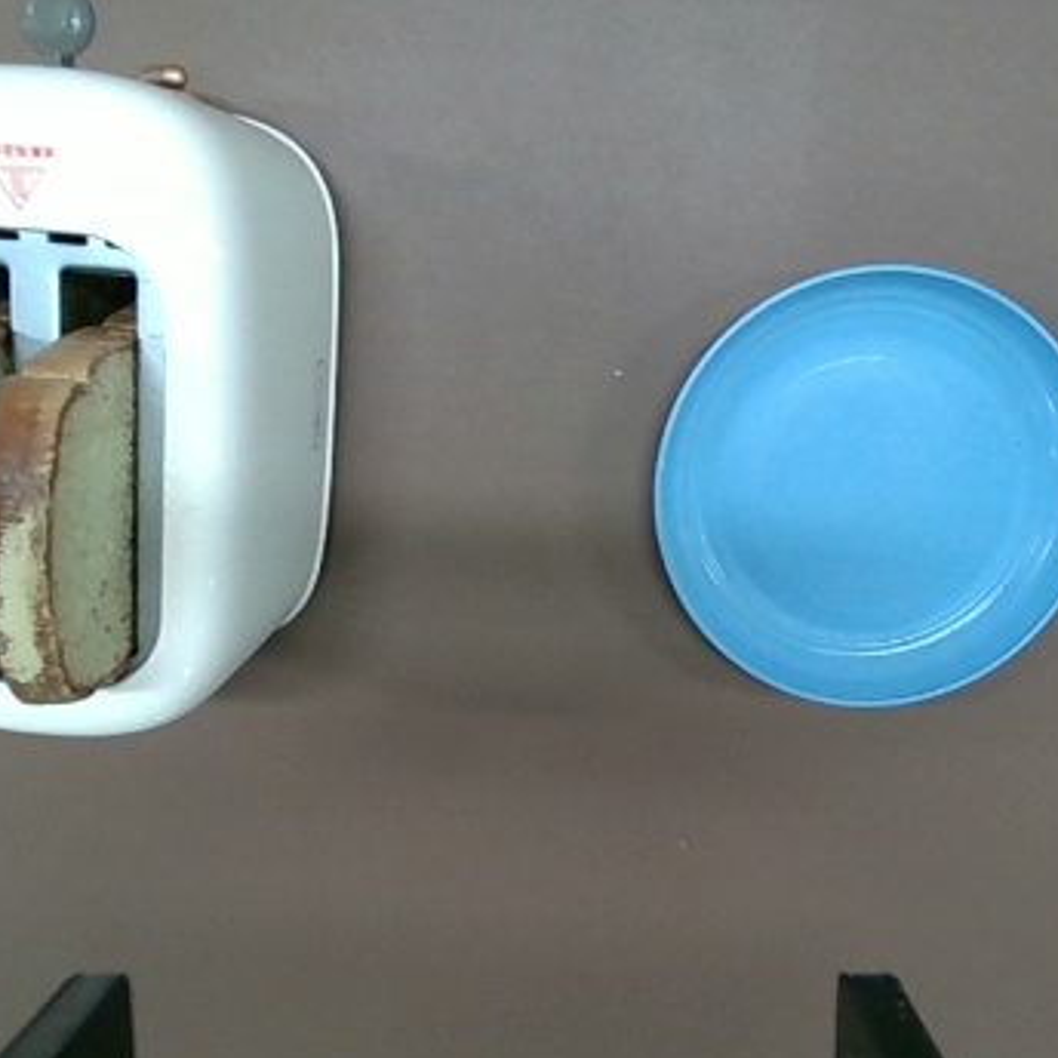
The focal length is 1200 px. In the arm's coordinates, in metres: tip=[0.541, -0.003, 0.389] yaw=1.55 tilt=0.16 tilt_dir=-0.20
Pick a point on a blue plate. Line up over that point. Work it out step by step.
Blue plate: pixel (878, 465)
Going straight down, the gripper lands at: (564, 472)
Gap right in the image: about 0.143 m
Gap up in the image: about 0.001 m
Image right, in the arm's axes = (cos(yaw), sin(yaw)) = (cos(1.55), sin(1.55)) = (0.021, 1.000)
Image up, in the arm's axes = (-sin(yaw), cos(yaw)) = (-1.000, 0.021)
Move = gap right * image right + gap up * image up = 0.143 * (0.021, 1.000) + 0.001 * (-1.000, 0.021) = (0.002, 0.143) m
Target = tip + move = (0.541, -0.003) + (0.002, 0.143) = (0.543, 0.140) m
Length of the move = sqrt(0.002^2 + 0.143^2) = 0.143 m
Lined up before the move (within 0.02 m)? 0.143 >= 0.02, so no
